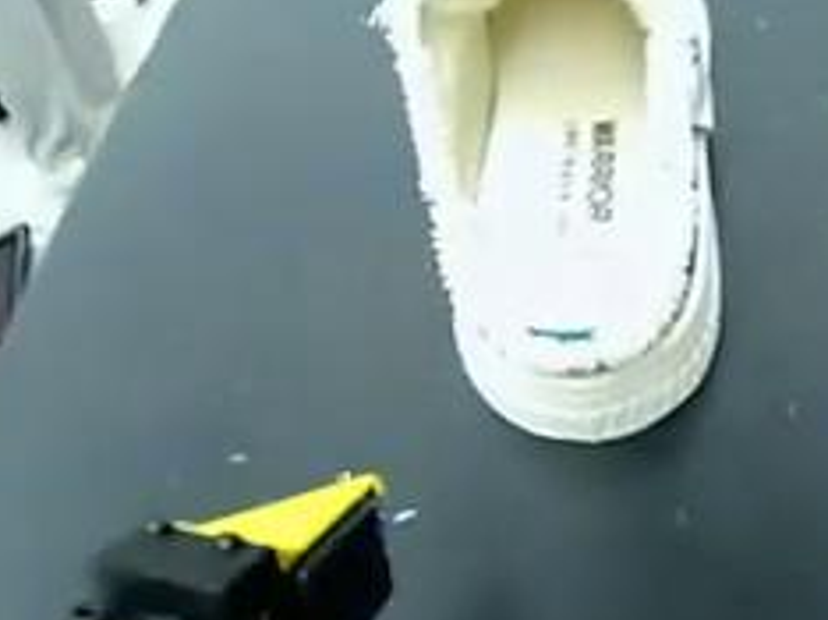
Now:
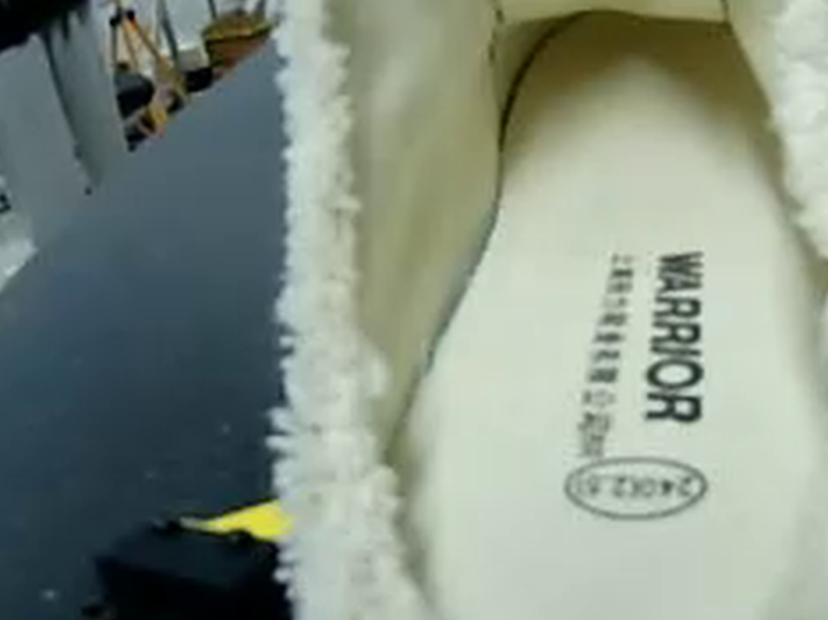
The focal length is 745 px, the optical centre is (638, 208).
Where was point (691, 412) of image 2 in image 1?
[607, 216]
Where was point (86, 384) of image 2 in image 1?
[212, 224]
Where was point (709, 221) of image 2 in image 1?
[615, 101]
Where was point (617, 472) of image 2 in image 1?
[576, 247]
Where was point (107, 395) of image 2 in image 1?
[233, 229]
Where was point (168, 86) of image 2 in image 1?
out of view
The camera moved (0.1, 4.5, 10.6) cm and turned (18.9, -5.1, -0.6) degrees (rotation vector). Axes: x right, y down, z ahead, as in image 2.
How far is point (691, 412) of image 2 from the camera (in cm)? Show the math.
Match in image 1: (607, 216)
Lens distortion: small
Without the rotation = (607, 216) rotated by (-18.9, 5.1, 0.6) degrees = (673, 472)
Disparity in y = 472 − 412 = 60 px
Pixels from centre = 472 − 208 = 264 px
Depth = (focal length × move down − pixels from centre × move ahead) ÷ disparity = (745 × 4.5 − 264 × 10.6) ÷ 60 = (3352.5 − 2798.4) ÷ 60 = 554.1 ÷ 60 = 9.2 cm
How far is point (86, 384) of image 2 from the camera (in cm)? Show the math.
Match in image 1: (212, 224)
Lens distortion: too large to triangulate
Depth ≈ 15.7 cm
